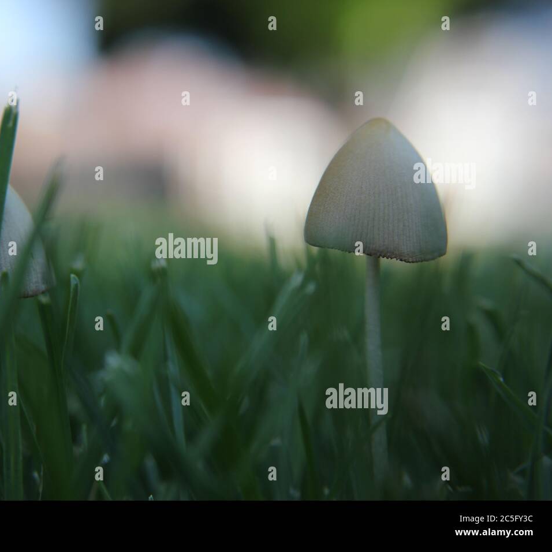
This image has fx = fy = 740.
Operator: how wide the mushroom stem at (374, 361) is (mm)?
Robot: 2 millimetres
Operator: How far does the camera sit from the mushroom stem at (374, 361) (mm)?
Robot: 118 millimetres
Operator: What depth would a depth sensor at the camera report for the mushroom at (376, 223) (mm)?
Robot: 115 millimetres
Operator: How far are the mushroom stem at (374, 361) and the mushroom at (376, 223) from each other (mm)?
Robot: 22 millimetres
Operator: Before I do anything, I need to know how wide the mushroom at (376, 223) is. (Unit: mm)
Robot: 22 millimetres
